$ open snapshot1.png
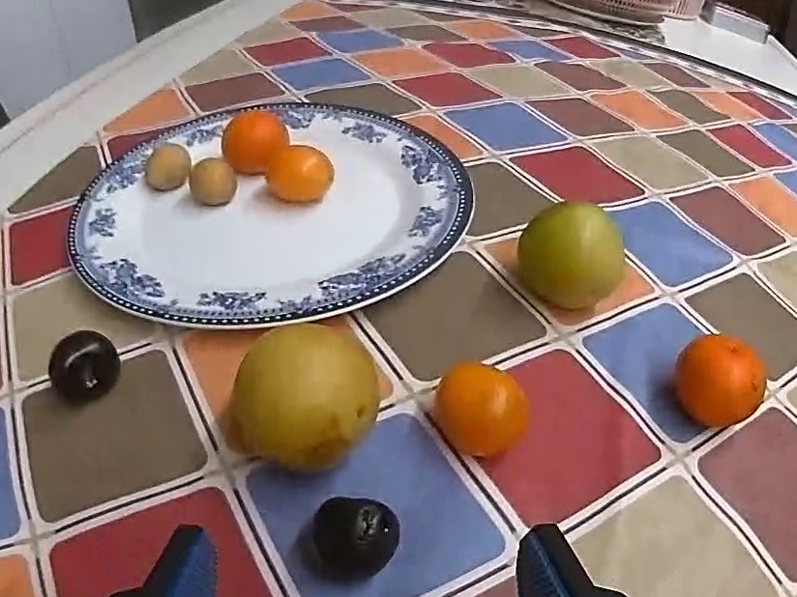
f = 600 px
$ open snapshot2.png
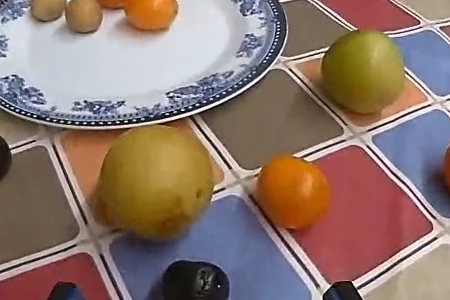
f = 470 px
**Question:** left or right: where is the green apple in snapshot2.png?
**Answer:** right

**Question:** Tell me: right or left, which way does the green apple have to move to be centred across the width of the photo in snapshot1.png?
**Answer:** left

